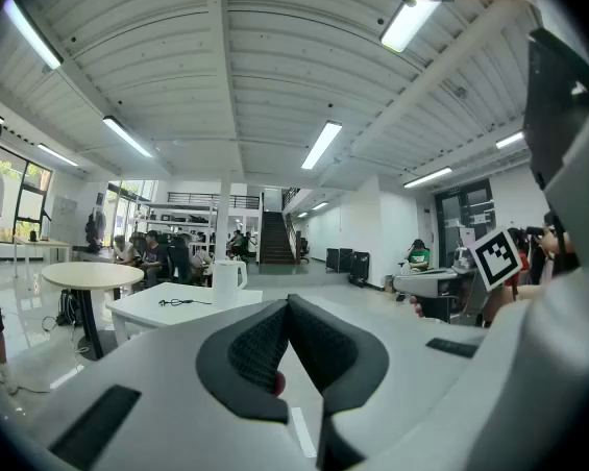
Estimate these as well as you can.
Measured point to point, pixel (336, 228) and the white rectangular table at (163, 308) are 4.78 meters apart.
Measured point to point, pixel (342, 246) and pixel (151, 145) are 5.20 meters apart.
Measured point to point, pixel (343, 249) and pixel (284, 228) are 2.78 meters apart.
